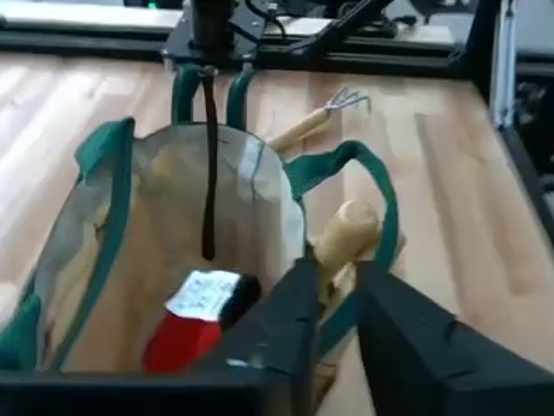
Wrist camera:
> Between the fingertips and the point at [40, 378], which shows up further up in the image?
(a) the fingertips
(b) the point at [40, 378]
a
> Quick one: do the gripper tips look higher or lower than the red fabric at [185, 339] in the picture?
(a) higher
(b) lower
a
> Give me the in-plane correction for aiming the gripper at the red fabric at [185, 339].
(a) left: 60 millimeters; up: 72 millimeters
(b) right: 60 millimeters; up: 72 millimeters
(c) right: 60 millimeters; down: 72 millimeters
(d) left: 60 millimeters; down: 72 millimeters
d
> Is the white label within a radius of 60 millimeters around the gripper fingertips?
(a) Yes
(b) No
b
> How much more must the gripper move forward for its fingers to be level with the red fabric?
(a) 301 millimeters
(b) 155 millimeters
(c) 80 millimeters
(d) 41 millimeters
c
